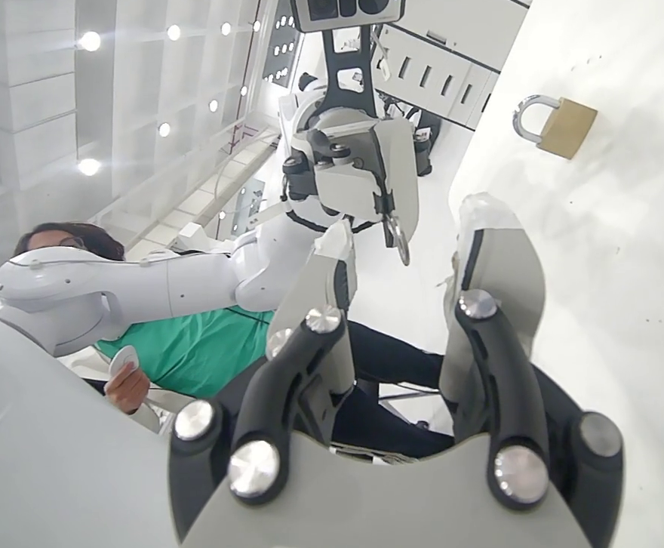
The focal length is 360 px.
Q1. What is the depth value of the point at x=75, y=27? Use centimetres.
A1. About 312.0 cm.

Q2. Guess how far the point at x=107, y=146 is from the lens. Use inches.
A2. About 163.3 in.

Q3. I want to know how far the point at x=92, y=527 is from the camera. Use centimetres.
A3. About 33.6 cm.

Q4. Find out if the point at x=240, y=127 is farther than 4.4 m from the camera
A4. Yep.

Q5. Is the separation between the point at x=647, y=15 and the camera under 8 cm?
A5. Nope.

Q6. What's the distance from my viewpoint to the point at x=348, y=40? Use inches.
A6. About 9.0 in.

